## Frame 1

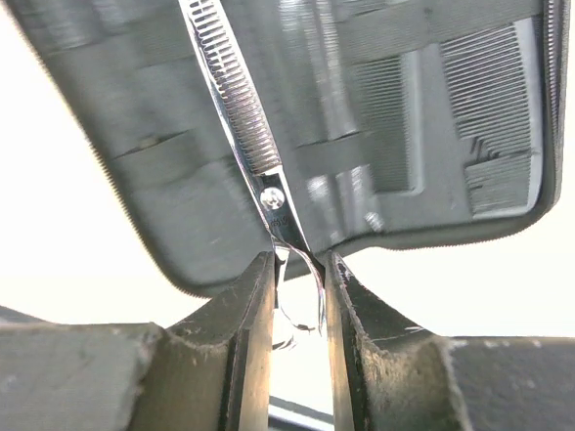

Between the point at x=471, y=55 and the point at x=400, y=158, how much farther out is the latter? 3.1 centimetres
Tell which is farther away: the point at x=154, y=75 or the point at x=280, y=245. the point at x=154, y=75
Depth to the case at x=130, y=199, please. 19.6 centimetres
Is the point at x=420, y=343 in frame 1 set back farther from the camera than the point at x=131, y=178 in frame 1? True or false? false
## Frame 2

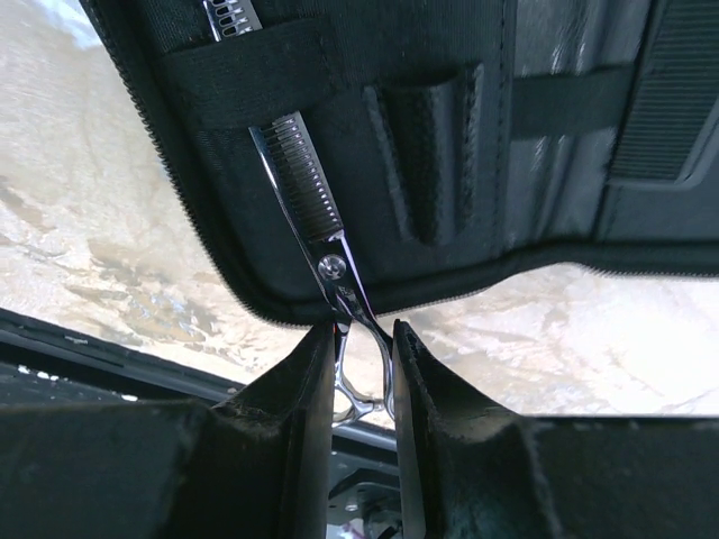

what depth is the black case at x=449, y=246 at 15.0 centimetres
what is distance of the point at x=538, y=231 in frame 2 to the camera 15.3 centimetres
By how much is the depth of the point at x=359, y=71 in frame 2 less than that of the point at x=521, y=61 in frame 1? 4.4 centimetres
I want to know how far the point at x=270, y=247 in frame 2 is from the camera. 13.8 centimetres
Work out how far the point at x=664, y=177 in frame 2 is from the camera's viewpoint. 13.1 centimetres
